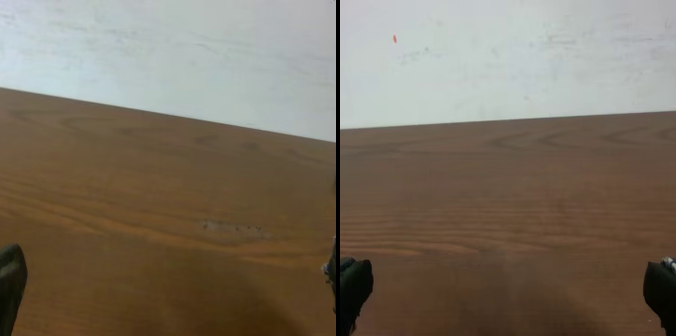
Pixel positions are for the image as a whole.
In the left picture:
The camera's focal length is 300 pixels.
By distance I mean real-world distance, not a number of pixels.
How long would a straight line from the point at (231, 92) to the point at (148, 311) be?
43 centimeters
How far off is the point at (148, 311) from whoever took this picture?
26 centimeters
Depth ordering question: the point at (6, 301) in front of the point at (208, 156) relative to the camera? Write 1 for yes and 0 for no.
1
